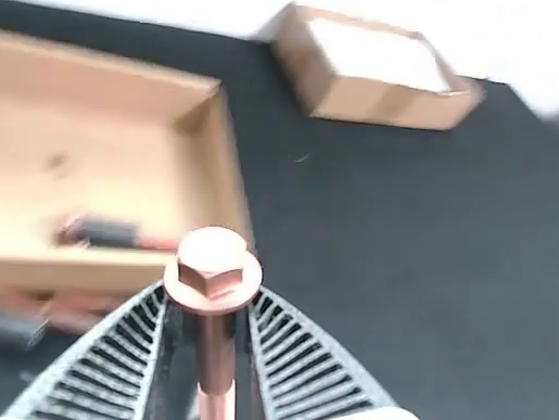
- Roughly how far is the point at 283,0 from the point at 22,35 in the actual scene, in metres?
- 0.24 metres
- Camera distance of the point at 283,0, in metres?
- 0.48 metres
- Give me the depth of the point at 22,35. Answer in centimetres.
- 34 centimetres
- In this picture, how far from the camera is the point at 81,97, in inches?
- 12 inches
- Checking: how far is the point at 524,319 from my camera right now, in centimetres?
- 42 centimetres
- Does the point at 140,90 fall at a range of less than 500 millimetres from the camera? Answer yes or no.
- yes
